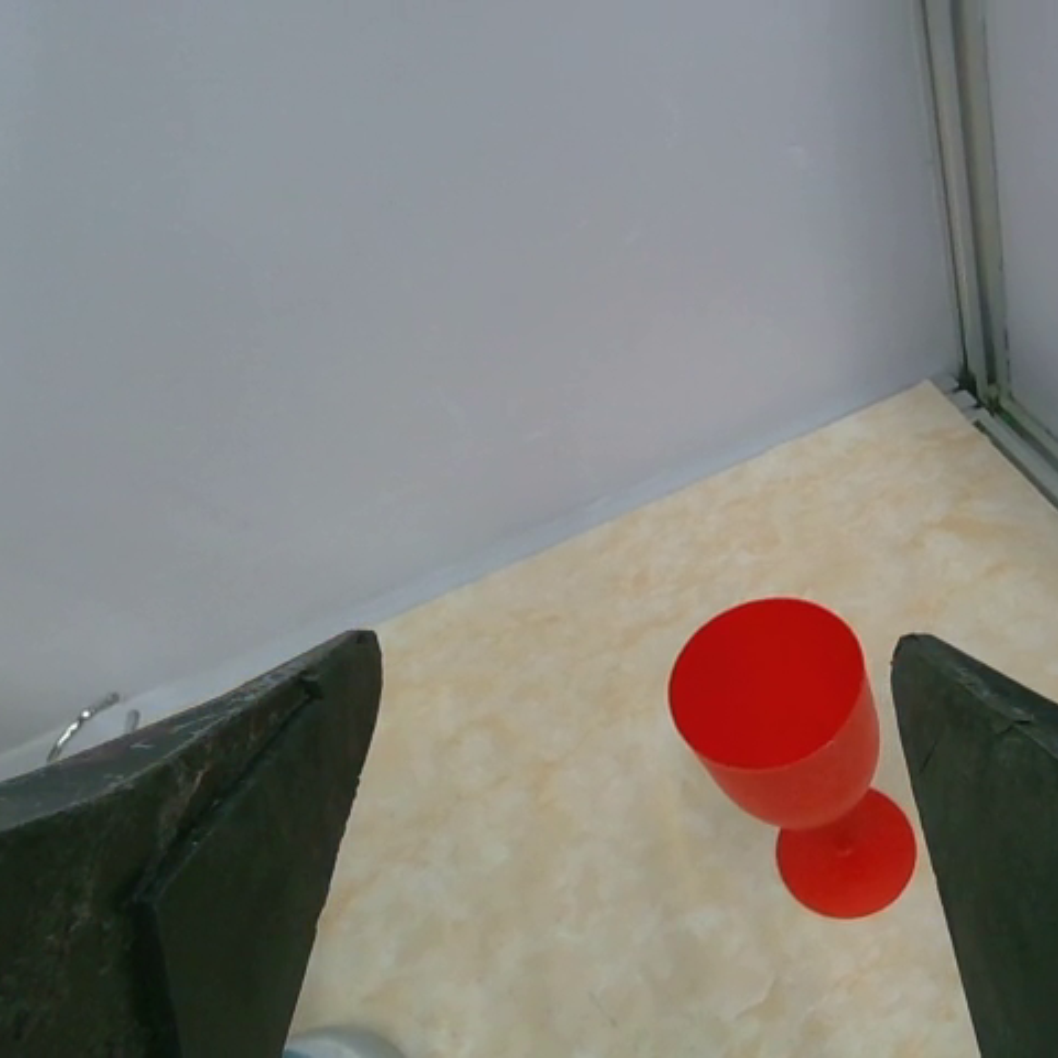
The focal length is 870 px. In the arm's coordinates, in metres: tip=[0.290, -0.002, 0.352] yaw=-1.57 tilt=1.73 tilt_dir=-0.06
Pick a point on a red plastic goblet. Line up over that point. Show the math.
Red plastic goblet: at (770, 684)
Where the gripper would land: below the picture
Offset right in the picture ≈ -0.013 m
Offset up in the picture ≈ 0.157 m
Picture right, in the arm's axes = (cos(yaw), sin(yaw)) = (cos(-1.57), sin(-1.57)) = (0.001, -1.000)
Picture up, in the arm's axes = (-sin(yaw), cos(yaw)) = (1.000, 0.001)
Move = offset right × picture right + offset up × picture up = -0.013 × (0.001, -1.000) + 0.157 × (1.000, 0.001) = (0.157, 0.013) m
New position = tip + move = (0.290, -0.002) + (0.157, 0.013) = (0.447, 0.011) m
Distance to move = √(0.157² + 0.013²) = 0.158 m
Lined up already (within 0.02 m)? 0.158 ≥ 0.02, so no
